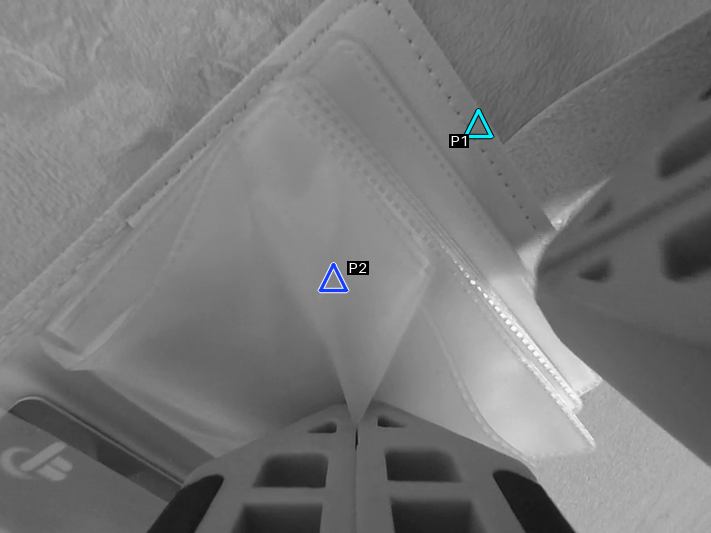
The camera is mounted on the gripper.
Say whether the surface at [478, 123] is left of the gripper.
no

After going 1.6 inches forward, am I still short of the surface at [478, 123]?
no

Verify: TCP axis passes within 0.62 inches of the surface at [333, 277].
no

